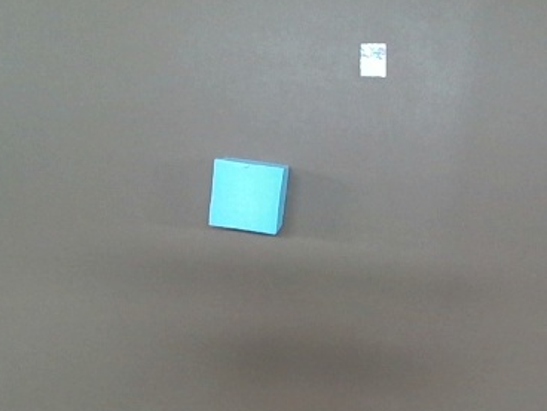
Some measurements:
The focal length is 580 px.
Question: What depth would a depth sensor at the camera report for pixel (98, 197)? Tell me briefly.
Answer: 23.3 in.

Question: Tell me how far into the scene pixel (338, 72) sits, measured from the camera. Tell me briefly.
Answer: About 21.7 in from the camera.

Question: Give the depth of pixel (234, 355) relative to the camera. Tell me briefly.
Answer: About 23.4 in.

Question: What's the range from the camera to pixel (174, 24)? Tell me briefly.
Answer: Depth: 22.2 in.

Question: What distance separates pixel (506, 42) from the camera? Tell me briefly.
Answer: Roughly 20.8 in from the viewpoint.

